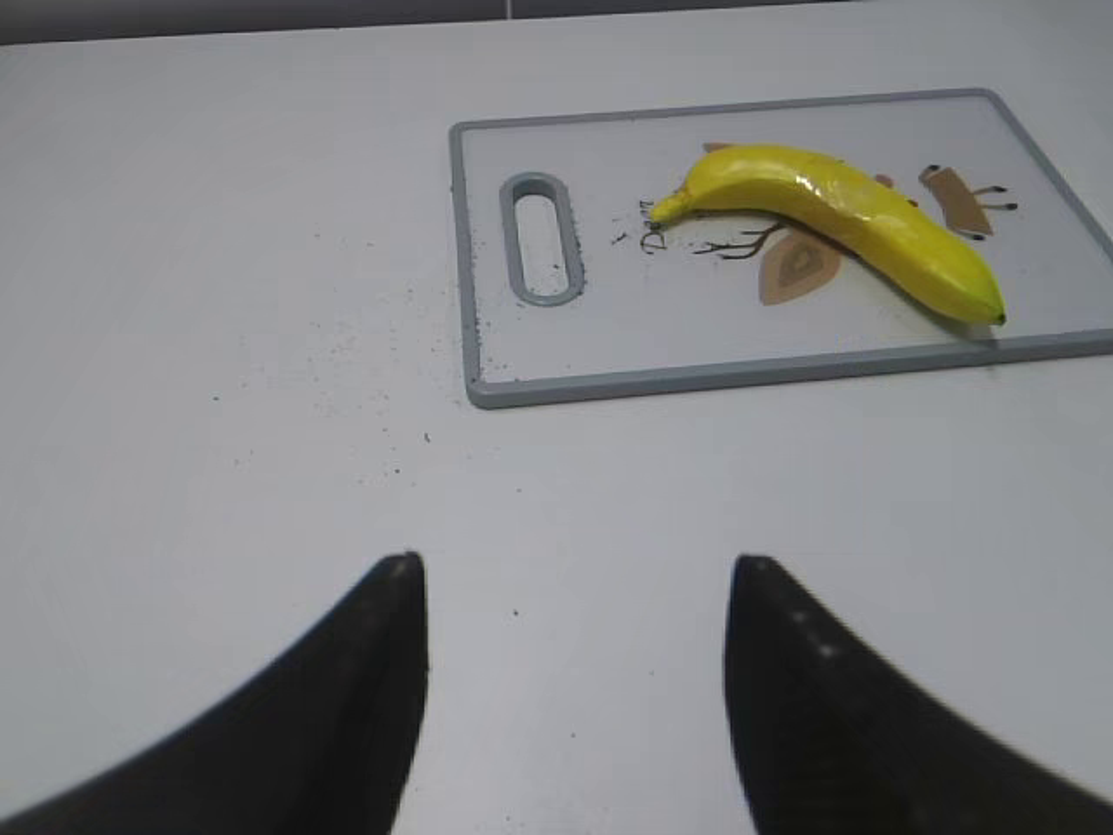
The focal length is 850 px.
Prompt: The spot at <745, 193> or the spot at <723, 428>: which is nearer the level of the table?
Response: The spot at <723, 428> is lower.

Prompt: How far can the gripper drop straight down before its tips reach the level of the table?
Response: I'd estimate 21.5 cm.

